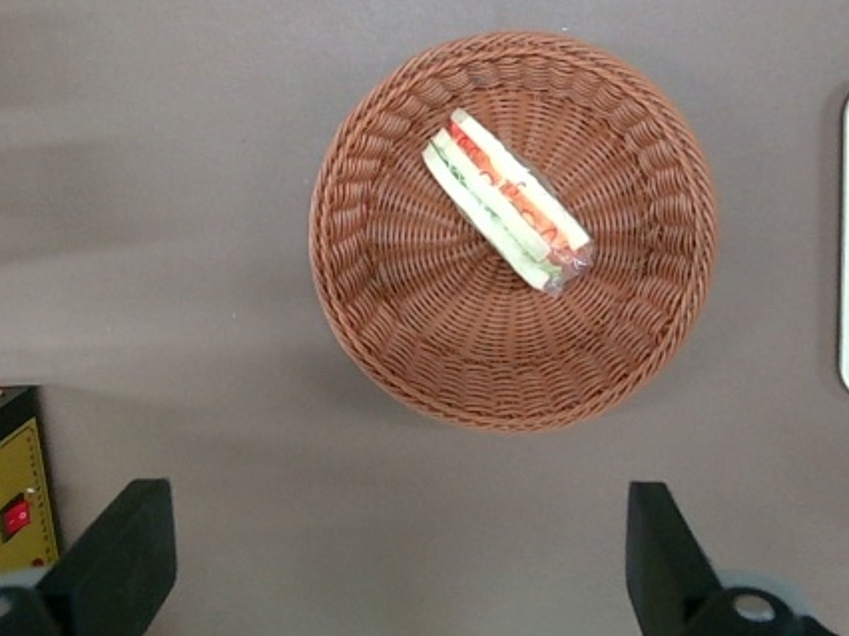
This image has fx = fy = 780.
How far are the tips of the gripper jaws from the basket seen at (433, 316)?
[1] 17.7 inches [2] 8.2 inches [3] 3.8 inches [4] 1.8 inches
[1] 17.7 inches
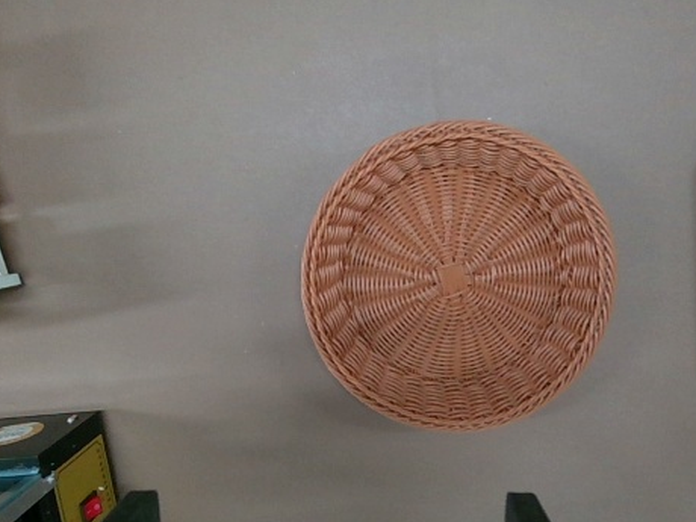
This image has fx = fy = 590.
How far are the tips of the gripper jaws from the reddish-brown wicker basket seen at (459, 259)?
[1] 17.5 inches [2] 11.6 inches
[1] 17.5 inches
